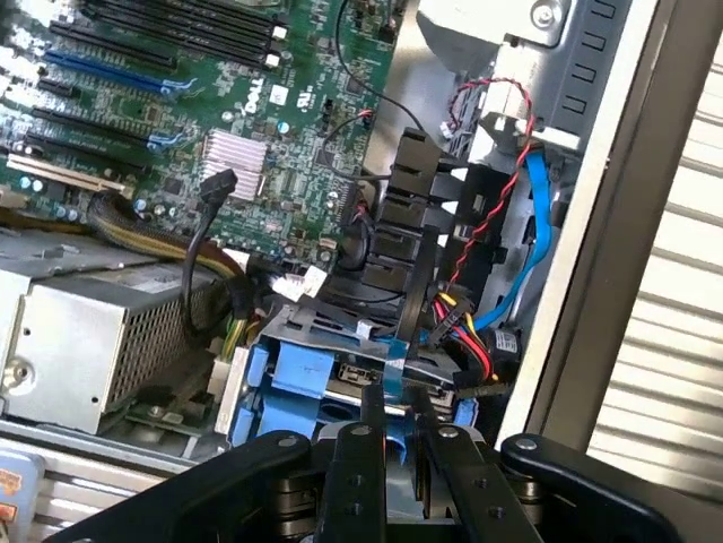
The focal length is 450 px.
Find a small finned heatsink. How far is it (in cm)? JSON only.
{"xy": [233, 152], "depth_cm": 33.4}
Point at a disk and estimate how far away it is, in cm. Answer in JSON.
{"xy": [308, 369], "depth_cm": 21.8}
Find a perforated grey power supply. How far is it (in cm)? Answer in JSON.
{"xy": [80, 335], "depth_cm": 20.2}
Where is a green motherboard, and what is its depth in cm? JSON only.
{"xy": [192, 102], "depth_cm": 33.8}
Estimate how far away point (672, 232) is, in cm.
38.2
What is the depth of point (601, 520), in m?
0.086
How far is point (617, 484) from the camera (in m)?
0.086
